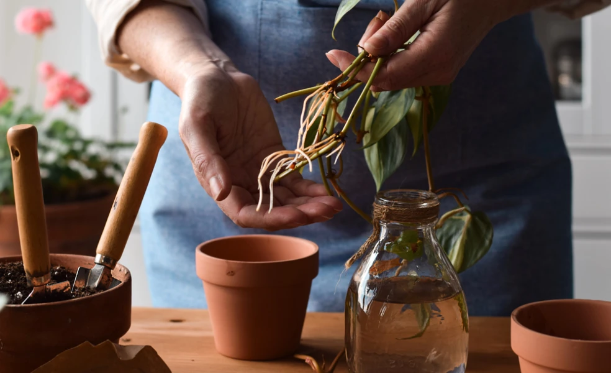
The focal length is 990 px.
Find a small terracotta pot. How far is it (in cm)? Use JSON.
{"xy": [257, 292], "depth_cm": 83.0}
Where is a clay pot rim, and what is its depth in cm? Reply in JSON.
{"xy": [257, 237], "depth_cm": 90.2}
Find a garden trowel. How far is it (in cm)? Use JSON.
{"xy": [31, 211], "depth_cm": 75.1}
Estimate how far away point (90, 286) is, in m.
0.78
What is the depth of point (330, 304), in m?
1.12
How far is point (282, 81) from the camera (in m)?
1.09
